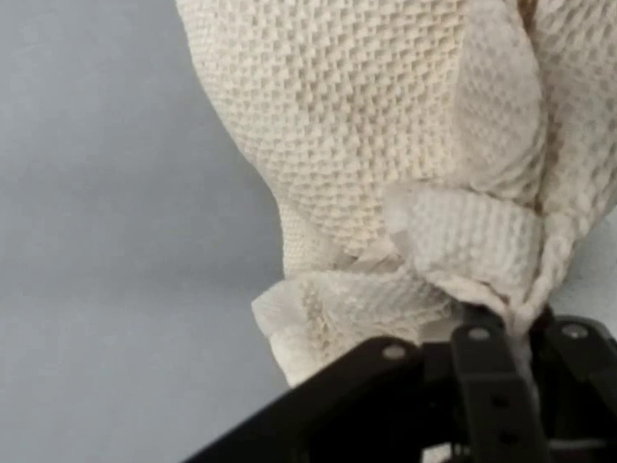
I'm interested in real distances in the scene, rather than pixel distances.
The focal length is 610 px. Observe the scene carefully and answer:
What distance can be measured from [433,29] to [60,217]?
193 mm

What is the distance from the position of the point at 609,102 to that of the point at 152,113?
17.9 centimetres

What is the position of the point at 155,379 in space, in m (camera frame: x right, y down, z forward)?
(-0.077, 0.076, 0.321)

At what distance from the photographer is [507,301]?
0.138m

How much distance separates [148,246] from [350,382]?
19.5 centimetres

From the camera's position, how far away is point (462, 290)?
139 mm

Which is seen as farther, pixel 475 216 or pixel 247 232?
pixel 247 232

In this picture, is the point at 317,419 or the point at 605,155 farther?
the point at 605,155

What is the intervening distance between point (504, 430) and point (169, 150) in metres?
0.207

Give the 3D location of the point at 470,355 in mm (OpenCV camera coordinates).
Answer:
(31, 23, 111)

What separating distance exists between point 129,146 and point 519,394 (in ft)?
0.689

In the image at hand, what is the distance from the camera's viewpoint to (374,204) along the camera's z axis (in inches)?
6.65

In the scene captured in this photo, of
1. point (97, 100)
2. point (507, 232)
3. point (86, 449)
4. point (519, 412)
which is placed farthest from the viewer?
point (86, 449)

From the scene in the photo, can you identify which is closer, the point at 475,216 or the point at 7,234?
the point at 475,216

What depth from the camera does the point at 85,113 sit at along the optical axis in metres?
0.258

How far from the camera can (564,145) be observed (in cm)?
14.3

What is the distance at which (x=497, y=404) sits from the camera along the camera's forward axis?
9.3cm

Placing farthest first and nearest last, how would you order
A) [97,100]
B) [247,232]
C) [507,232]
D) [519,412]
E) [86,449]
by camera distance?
[86,449] → [247,232] → [97,100] → [507,232] → [519,412]

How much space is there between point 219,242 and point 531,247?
171 mm

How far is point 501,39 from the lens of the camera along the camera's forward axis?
0.143m

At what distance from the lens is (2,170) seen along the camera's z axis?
273 millimetres

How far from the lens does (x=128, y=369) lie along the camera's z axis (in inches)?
12.56

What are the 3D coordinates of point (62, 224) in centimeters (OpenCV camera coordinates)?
(-10.7, -0.3, 28.3)
